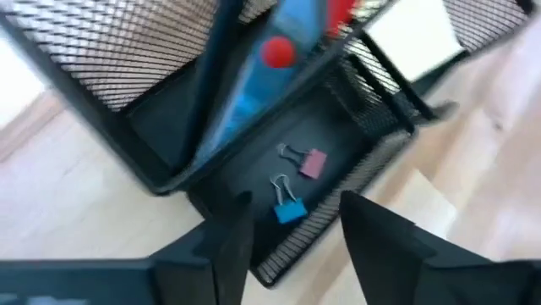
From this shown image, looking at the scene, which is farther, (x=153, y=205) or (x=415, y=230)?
(x=153, y=205)

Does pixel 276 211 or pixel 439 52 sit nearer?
pixel 276 211

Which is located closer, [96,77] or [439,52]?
[96,77]

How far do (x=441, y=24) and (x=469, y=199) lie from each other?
5.26 inches

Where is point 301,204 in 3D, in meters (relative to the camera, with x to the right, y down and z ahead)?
(0.016, 0.027, 0.152)

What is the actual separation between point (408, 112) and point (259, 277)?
4.54 inches

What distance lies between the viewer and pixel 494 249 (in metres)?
0.19

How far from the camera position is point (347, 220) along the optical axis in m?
0.10

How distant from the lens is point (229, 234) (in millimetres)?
69

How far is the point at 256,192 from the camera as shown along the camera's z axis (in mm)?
153

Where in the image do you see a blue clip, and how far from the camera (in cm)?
(289,210), 15.1 cm

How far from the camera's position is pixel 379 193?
0.569 ft

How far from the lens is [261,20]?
6.74 inches

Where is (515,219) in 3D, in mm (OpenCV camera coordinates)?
(177, 47, 197)

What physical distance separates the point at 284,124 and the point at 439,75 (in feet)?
0.42

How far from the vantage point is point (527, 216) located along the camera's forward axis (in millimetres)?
200

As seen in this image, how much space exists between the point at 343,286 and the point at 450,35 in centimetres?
20.2

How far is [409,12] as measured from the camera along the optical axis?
0.20m

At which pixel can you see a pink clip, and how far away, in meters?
(311, 161), 0.158 meters
